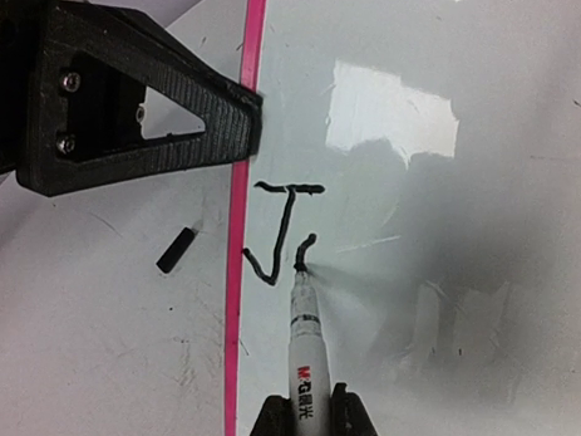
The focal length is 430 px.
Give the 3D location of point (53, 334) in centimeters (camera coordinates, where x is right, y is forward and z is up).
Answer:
(-21.3, 34.1, -10.6)

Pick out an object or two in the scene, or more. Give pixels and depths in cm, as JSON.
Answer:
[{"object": "marker", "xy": [304, 333], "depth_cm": 10.8}]

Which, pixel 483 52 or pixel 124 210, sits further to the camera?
pixel 124 210

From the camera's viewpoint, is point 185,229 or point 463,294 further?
point 185,229

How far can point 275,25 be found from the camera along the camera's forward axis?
0.382 ft

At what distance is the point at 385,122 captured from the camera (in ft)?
0.380

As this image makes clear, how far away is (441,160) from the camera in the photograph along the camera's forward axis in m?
0.114

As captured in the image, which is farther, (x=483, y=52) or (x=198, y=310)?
(x=198, y=310)

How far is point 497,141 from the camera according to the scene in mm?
106

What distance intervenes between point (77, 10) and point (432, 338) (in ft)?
0.522

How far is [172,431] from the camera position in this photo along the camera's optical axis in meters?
0.280

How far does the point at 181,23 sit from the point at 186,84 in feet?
1.778

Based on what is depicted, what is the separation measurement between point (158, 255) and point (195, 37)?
34.0cm

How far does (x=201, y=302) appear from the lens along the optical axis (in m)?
0.334

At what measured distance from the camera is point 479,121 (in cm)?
10.6

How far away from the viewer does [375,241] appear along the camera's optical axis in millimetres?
131

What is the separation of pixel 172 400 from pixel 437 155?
26.7 cm

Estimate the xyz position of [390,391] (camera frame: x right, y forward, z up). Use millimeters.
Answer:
(37, 151, -65)
